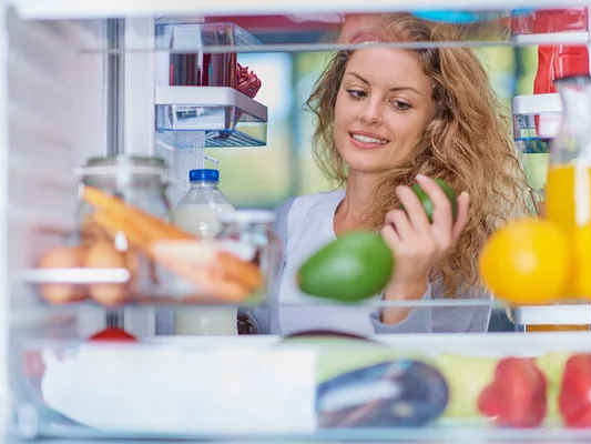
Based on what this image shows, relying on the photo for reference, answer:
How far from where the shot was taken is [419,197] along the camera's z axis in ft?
3.92

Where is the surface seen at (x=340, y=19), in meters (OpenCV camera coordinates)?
(0.06, -0.27, 1.16)

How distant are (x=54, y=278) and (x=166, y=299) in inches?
5.2

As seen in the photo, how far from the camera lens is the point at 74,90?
122 centimetres

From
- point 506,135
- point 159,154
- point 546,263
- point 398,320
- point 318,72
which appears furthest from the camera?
point 318,72

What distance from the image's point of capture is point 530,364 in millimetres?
1041

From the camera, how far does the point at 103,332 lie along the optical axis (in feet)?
3.74

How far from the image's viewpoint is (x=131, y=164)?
1.05m

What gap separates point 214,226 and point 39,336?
32cm

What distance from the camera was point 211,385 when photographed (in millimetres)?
1005

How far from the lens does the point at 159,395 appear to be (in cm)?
101

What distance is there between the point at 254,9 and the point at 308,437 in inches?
18.9

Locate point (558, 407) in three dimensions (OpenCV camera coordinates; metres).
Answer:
(0.30, 0.21, 1.01)

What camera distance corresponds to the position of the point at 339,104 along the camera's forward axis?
6.79 feet

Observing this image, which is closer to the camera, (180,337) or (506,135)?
(180,337)

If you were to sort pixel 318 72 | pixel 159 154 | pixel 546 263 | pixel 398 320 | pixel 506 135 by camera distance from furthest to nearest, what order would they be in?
pixel 318 72, pixel 506 135, pixel 159 154, pixel 398 320, pixel 546 263

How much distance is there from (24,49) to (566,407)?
75cm

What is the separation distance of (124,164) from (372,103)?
1.06 metres

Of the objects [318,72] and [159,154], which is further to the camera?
[318,72]

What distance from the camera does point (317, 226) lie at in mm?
2162

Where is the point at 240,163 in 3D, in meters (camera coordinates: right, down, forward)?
(-0.23, -0.24, 3.62)

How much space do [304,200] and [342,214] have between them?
114 mm

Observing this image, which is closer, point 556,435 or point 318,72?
point 556,435
